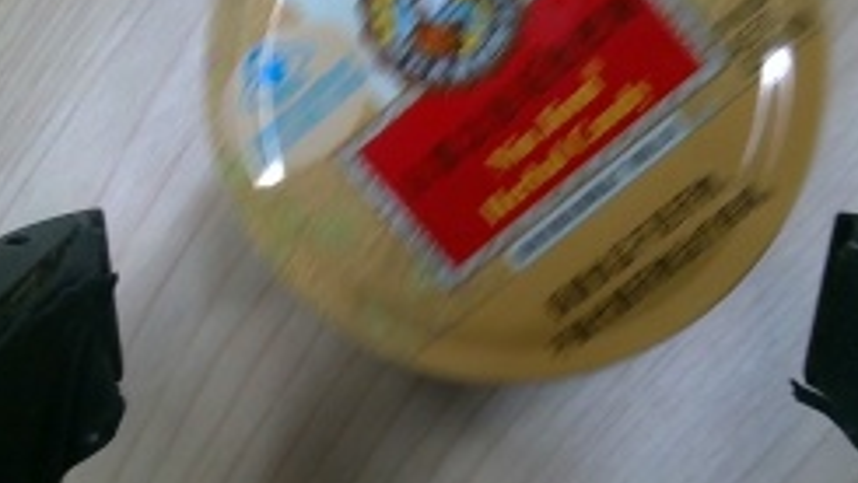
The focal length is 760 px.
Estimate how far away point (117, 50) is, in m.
0.108
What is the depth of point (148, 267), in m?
0.113
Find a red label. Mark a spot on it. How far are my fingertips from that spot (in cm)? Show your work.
Where the fingertips would meet: at (454, 274), depth ≈ 11.2 cm
Red label: at (492, 141), depth ≈ 8.4 cm
Ahead = object depth - fingertip depth = 8.4 - 11.2 = -2.8 cm
Right of the fingertips ≈ 0.2 cm
Down from the fingertips ≈ -1.6 cm
Straight-line distance = √(ahead² + right² + down²) = √((-2.8)² + 0.2² + (-1.6)²) = 3.2 cm
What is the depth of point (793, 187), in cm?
8.3
